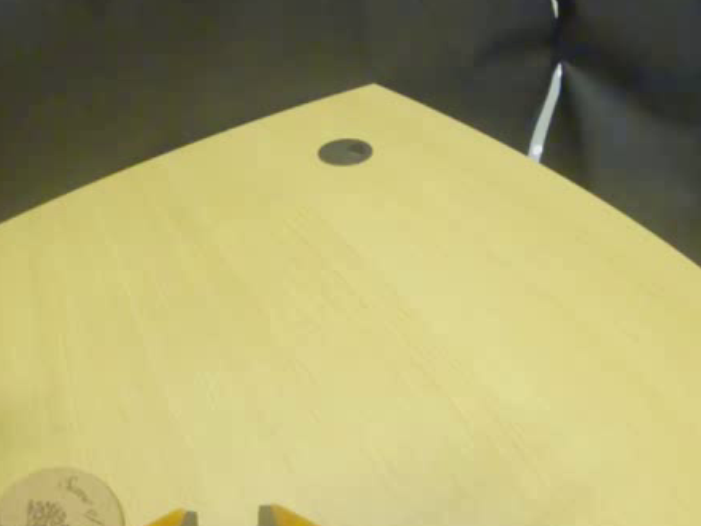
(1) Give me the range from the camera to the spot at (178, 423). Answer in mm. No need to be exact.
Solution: Around 274 mm
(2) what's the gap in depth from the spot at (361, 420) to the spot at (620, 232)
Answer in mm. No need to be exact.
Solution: Around 112 mm
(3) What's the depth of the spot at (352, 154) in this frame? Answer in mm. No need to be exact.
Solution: Around 507 mm
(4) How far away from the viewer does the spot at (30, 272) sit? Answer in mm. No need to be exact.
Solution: Around 404 mm
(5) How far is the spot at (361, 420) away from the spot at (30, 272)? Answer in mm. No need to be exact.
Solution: Around 342 mm
